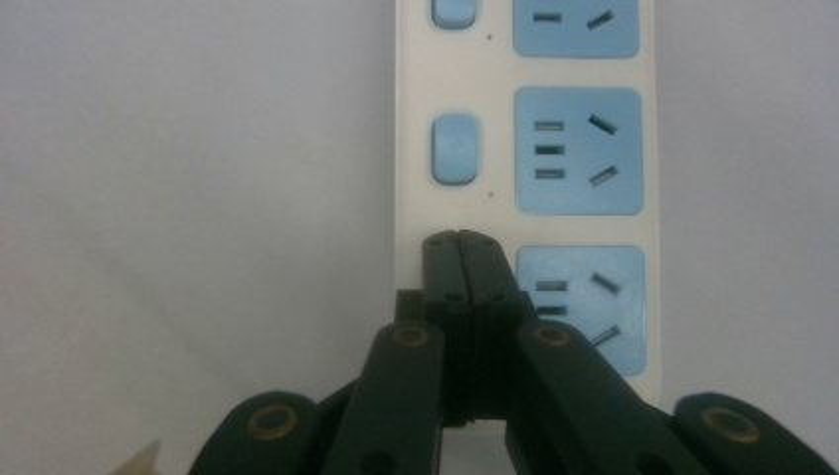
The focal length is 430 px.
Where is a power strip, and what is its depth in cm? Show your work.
Position in the image: (529, 155)
Opposite edges: (396, 201), (657, 201)
Span in the image = 657 - 396 = 261 px
True span ≈ 7.0 cm
Distance = focal length · true span / span in the image = 430 · 7.0 / 261 = 11.5 cm
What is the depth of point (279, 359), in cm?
13.9
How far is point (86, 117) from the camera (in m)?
0.141
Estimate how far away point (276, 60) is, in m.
0.143
